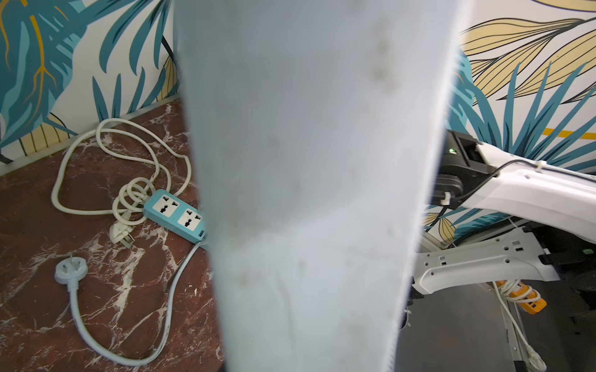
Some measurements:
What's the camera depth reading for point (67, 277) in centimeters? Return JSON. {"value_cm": 33.3}
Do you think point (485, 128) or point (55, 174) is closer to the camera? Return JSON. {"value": "point (55, 174)"}
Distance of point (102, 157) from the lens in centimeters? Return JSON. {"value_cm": 46.1}
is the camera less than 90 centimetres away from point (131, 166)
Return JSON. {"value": true}
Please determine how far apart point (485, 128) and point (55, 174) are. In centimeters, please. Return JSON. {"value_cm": 94.1}
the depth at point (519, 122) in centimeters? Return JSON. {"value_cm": 47.2}
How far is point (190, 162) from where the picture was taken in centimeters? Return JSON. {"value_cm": 54.0}
